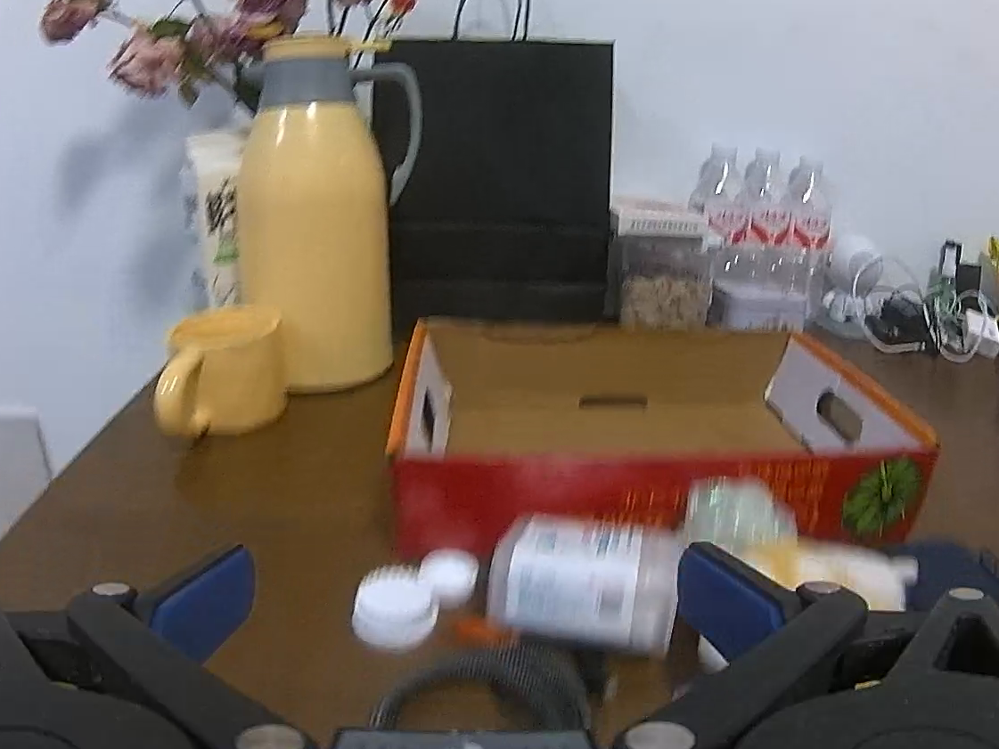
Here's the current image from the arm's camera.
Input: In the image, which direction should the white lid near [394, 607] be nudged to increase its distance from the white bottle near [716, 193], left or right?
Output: left
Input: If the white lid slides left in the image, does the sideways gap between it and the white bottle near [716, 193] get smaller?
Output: no
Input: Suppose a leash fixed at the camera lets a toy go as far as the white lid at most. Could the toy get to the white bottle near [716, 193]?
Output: no
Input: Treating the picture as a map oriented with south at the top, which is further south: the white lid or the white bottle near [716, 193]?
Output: the white bottle
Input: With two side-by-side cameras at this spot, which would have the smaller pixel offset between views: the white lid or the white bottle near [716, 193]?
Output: the white bottle
